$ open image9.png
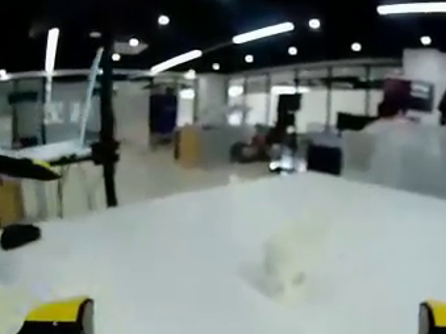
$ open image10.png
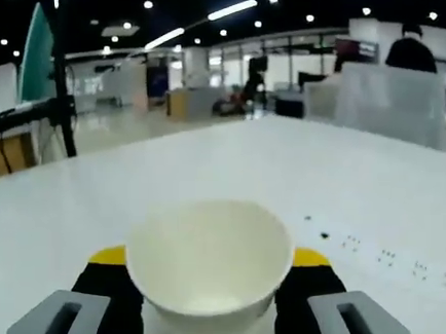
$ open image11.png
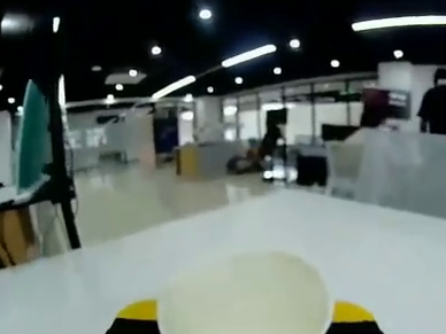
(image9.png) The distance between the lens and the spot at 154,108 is 613 cm.
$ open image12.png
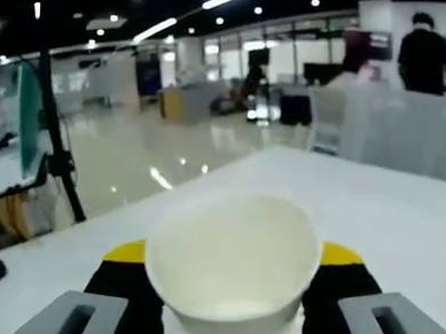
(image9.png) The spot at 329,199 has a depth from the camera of 76 cm.
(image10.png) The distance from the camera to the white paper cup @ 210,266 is 11 cm.
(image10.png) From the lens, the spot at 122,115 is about 540 cm away.
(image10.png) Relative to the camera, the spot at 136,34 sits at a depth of 491 cm.
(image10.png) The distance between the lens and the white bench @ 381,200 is 25 cm.
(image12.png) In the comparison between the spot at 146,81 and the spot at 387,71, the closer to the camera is the spot at 387,71.
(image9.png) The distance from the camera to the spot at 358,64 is 526 cm.
